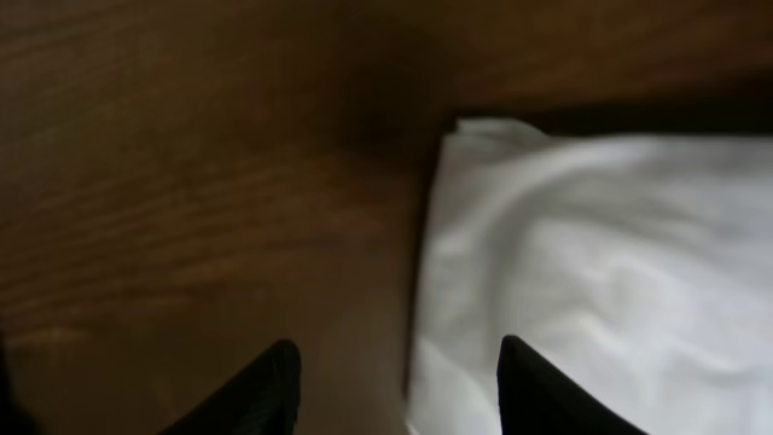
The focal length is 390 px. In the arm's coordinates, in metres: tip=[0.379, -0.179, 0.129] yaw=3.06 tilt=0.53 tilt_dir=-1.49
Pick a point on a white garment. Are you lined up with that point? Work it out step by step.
White garment: pixel (597, 255)
Spot straight below the gripper: (409, 290)
Error right in the image ~ 0.106 m
Error up in the image ~ 0.022 m
Image right, in the arm's axes = (cos(yaw), sin(yaw)) = (cos(3.06), sin(3.06)) = (-0.997, 0.082)
Image up, in the arm's axes = (-sin(yaw), cos(yaw)) = (-0.082, -0.997)
Move = error right * image right + error up * image up = 0.106 * (-0.997, 0.082) + 0.022 * (-0.082, -0.997) = (-0.107, -0.013) m
New position = tip + move = (0.379, -0.179) + (-0.107, -0.013) = (0.272, -0.192) m
Distance to move = sqrt((-0.107)**2 + (-0.013)**2) = 0.108 m
Lined up (within 0.02 m)? 0.108 >= 0.02, so no
